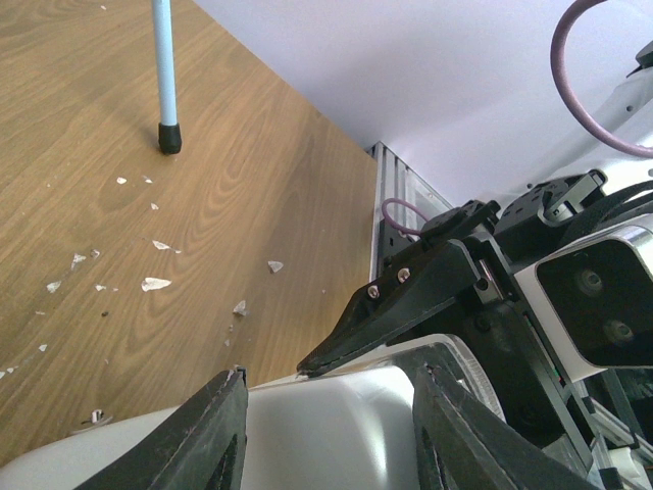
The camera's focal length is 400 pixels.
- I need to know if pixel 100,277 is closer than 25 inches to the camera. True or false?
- true
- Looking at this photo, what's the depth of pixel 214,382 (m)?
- about 0.084 metres
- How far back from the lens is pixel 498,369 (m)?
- about 0.165 metres
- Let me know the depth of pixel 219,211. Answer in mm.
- about 370 millimetres
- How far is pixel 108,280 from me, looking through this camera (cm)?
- about 26.8 centimetres
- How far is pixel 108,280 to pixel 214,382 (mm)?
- about 221 millimetres
